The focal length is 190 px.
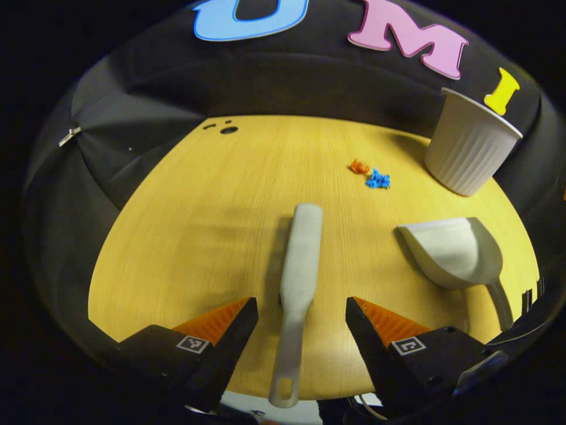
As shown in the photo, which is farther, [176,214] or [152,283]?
[176,214]

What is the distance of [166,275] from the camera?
8.29 inches

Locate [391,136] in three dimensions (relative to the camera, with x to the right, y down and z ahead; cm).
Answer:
(33.5, -27.7, 48.1)

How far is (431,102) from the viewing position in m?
0.34

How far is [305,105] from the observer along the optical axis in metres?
0.51

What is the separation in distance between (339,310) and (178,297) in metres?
0.20

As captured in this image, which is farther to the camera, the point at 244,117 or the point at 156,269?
the point at 244,117

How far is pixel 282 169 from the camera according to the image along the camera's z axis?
35.7 cm

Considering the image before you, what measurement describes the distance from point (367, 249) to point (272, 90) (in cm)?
55.5

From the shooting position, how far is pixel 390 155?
1.328 feet

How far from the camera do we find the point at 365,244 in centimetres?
24.3

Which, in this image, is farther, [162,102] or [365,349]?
[162,102]

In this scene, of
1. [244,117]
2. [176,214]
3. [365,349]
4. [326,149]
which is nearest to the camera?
[365,349]

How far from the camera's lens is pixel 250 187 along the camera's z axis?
325 mm

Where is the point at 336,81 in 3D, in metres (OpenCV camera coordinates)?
(0.142, -0.428, 0.401)

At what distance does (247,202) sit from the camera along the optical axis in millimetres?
300

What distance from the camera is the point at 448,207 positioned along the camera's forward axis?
0.29 meters

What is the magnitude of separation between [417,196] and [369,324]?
327 millimetres

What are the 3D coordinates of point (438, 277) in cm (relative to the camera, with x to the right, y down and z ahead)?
(20.6, 10.0, 17.5)

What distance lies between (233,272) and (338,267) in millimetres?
133

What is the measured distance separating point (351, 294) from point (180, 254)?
235mm

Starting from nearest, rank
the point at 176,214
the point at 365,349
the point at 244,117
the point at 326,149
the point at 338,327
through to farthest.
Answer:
the point at 365,349 → the point at 338,327 → the point at 176,214 → the point at 326,149 → the point at 244,117

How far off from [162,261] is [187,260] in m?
0.04
